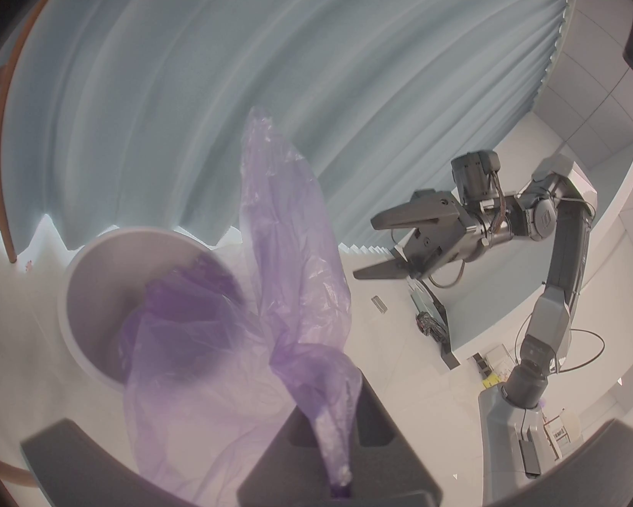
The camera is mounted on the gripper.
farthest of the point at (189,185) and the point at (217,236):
point at (217,236)
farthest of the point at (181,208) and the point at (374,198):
point at (374,198)
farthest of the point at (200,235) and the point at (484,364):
point at (484,364)
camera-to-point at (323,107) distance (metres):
0.473
